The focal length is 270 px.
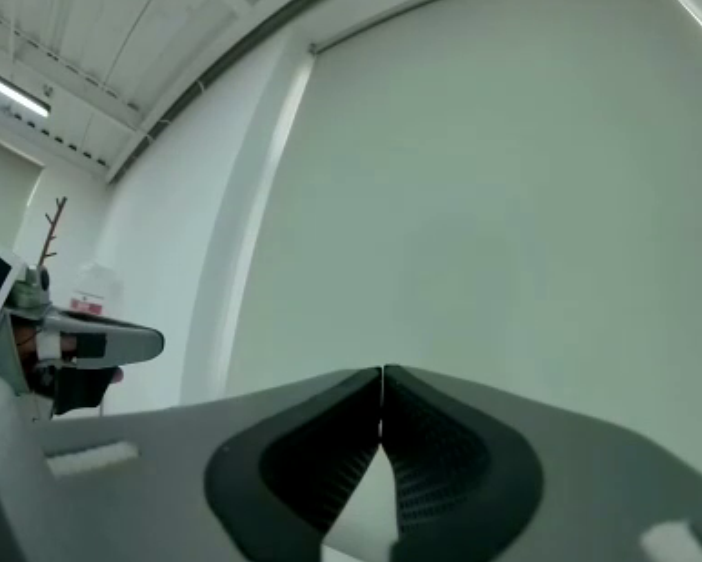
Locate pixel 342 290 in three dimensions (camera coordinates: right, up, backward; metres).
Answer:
(-0.022, -0.024, -0.721)

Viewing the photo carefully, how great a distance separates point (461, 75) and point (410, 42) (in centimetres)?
37.5

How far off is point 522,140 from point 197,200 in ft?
3.834

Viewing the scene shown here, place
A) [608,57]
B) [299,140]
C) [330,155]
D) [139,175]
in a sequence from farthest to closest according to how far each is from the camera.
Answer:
[139,175], [299,140], [330,155], [608,57]

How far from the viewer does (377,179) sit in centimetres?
74.5

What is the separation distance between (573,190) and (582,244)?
12.4 centimetres

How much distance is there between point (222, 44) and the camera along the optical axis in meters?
1.342

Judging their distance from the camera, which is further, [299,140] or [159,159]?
[159,159]

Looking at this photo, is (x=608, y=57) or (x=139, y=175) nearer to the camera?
(x=608, y=57)

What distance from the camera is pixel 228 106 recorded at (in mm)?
1201

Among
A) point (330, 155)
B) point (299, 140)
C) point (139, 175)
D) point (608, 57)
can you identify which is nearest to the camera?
point (608, 57)

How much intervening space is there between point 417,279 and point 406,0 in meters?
1.365

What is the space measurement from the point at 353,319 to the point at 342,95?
88.1cm

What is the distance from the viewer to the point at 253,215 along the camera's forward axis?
98.0cm

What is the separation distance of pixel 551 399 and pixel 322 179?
859 millimetres

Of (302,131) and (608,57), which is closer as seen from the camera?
(608,57)

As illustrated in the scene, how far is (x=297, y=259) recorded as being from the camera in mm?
845

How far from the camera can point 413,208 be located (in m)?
0.655

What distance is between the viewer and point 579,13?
17.59 inches

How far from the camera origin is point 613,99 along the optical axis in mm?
393

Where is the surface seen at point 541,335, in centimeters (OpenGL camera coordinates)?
(34.5, -11.2, -43.9)

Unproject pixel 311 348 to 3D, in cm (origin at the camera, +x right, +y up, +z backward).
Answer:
(-10.4, -17.8, -73.5)

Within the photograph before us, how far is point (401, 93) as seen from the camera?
0.783 m
